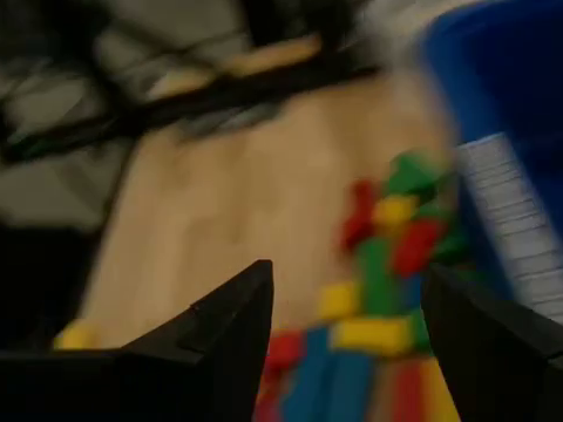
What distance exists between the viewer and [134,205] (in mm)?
565

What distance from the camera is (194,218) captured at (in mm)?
516

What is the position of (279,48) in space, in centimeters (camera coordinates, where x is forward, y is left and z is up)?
(71.9, 0.3, 30.6)

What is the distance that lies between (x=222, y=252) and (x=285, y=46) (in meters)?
0.445

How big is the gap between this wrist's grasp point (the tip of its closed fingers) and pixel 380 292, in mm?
263

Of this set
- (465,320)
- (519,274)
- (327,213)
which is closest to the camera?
(465,320)

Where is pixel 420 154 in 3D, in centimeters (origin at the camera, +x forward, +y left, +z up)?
(47.4, -17.7, 7.2)

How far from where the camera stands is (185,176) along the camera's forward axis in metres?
0.576

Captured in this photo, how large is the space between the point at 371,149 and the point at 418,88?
0.324 ft

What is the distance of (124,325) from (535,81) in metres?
0.479

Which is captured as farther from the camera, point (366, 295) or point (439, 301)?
point (366, 295)

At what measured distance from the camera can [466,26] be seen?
0.907ft

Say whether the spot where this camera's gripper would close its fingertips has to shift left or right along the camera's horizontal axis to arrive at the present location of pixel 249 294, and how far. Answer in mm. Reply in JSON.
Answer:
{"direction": "left", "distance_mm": 25}

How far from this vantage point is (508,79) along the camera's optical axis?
311 mm

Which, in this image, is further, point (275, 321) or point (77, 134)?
point (77, 134)

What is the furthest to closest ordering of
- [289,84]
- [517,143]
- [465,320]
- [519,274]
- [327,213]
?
[289,84]
[327,213]
[517,143]
[519,274]
[465,320]

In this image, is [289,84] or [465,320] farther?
[289,84]

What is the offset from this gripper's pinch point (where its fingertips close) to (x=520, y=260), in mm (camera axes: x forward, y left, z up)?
(46, -83, -2)

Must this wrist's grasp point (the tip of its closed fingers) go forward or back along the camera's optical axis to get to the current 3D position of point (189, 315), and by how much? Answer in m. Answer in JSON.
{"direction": "back", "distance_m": 0.034}

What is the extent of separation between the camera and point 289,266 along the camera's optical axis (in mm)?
426

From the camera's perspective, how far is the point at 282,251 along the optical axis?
1.450ft

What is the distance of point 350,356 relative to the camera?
0.317 metres

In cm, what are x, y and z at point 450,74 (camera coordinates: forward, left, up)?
(23.9, -11.0, 8.8)

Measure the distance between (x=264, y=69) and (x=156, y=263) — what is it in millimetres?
389

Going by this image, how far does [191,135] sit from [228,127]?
0.207ft

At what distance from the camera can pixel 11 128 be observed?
0.696m

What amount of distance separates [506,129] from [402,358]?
23.3 centimetres
